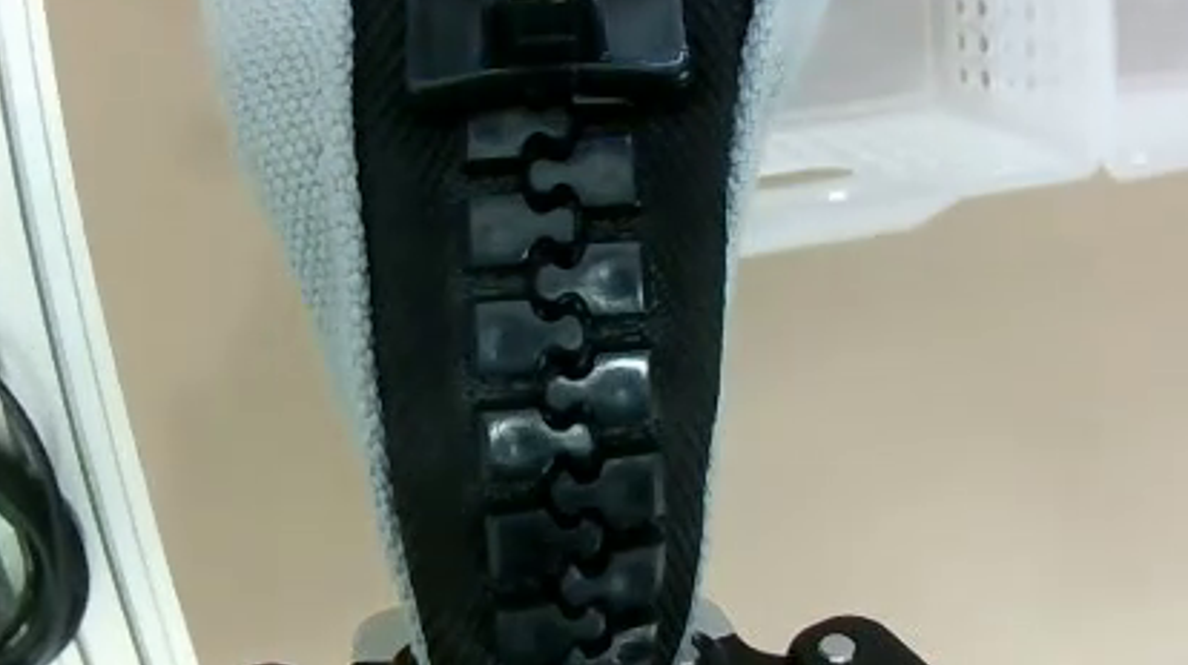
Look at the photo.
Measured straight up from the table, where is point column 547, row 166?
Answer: ~9.5 inches
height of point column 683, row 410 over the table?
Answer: ~9.7 inches
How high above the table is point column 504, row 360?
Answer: ~9.7 inches
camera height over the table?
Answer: ~12.4 inches
